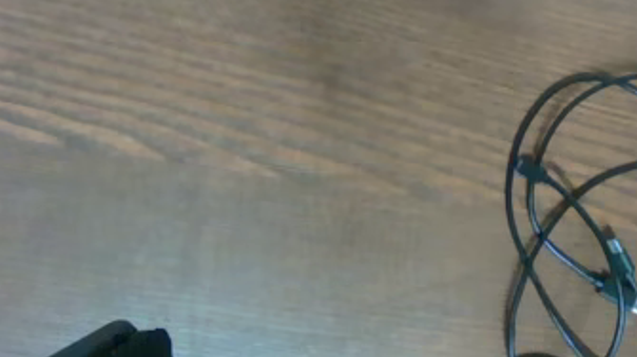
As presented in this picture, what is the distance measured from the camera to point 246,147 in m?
0.421

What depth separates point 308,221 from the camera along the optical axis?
0.418 metres

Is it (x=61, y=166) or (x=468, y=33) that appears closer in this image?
(x=61, y=166)

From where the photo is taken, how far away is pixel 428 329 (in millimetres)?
415

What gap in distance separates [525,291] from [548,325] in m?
0.029

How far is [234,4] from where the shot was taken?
1.415ft

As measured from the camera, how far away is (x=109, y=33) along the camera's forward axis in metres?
0.423

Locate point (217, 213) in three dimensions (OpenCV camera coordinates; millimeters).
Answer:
(-62, 22, 415)

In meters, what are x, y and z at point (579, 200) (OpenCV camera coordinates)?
(0.192, 0.017, 0.433)

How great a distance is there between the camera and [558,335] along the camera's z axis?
421 millimetres

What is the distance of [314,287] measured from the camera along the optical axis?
0.414m

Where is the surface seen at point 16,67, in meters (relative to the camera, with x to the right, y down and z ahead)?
(-0.185, -0.070, 0.417)

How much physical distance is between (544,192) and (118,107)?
0.967 feet

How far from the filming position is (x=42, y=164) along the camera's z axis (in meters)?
0.411

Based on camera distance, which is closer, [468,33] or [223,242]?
[223,242]

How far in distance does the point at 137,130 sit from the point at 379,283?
18.5 cm

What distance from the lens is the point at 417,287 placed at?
418mm

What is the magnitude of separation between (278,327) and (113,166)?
0.476 feet

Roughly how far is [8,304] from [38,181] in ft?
0.241

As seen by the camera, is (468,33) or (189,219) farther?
(468,33)

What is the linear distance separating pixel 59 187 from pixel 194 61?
0.369ft
